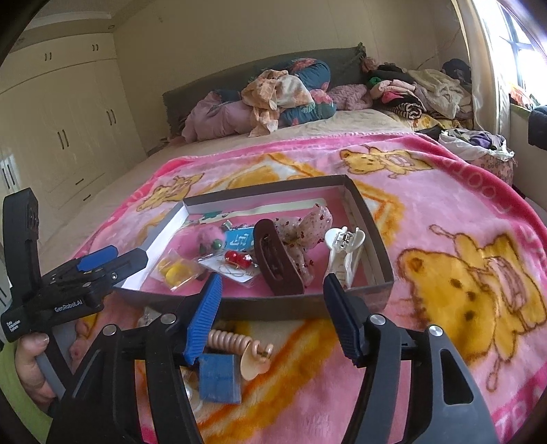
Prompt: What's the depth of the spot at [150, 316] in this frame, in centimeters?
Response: 18.0 centimeters

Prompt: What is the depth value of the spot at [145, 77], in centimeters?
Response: 186.2 centimeters

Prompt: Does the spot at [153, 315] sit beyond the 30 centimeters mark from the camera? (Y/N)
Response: N

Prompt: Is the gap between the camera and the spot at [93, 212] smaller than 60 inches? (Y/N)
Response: Y

